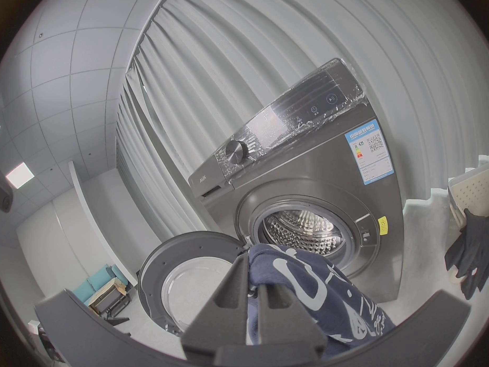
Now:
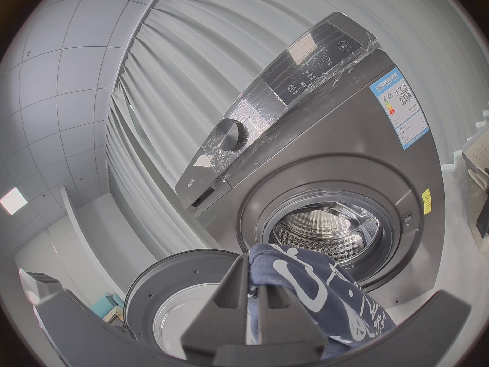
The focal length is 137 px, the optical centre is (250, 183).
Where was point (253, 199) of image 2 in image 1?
[249, 198]
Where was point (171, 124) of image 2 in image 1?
[183, 111]
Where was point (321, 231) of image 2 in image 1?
[307, 228]
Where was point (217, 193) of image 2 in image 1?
[223, 190]
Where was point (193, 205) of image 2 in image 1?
[202, 195]
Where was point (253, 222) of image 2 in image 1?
[248, 214]
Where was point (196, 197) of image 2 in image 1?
[206, 191]
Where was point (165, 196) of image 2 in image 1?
[173, 178]
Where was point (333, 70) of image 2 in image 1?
[316, 120]
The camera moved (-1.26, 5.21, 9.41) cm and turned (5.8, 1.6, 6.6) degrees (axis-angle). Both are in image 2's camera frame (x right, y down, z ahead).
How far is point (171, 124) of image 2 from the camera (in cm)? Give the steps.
Match in image 1: (183, 111)
Lens distortion: too large to triangulate
Estimated depth ≈ 102.0 cm
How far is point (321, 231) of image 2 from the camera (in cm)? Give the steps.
Match in image 1: (307, 228)
Lens distortion: too large to triangulate
Estimated depth ≈ 56.7 cm
